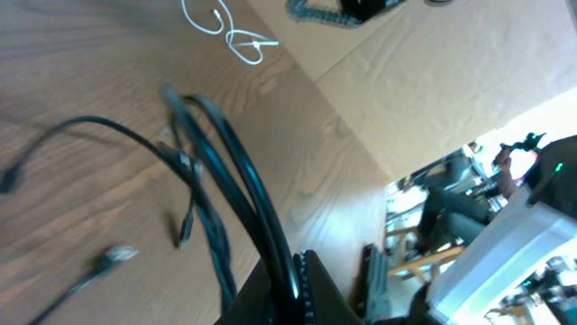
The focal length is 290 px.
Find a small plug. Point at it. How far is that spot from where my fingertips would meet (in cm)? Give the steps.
Where the fingertips would meet: at (287, 266), depth ≈ 9.5 cm
Small plug: at (9, 181), depth ≈ 26.2 cm
Ahead = object depth − fingertip depth = 26.2 − 9.5 = 16.7 cm
Right of the fingertips ≈ -25.3 cm
Down from the fingertips ≈ -1.7 cm
Total distance = √(ahead² + right² + down²) = √(16.7² + (-25.3)² + (-1.7)²) = 30.4 cm
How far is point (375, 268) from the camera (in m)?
0.591
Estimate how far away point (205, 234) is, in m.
0.378
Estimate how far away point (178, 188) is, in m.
0.381
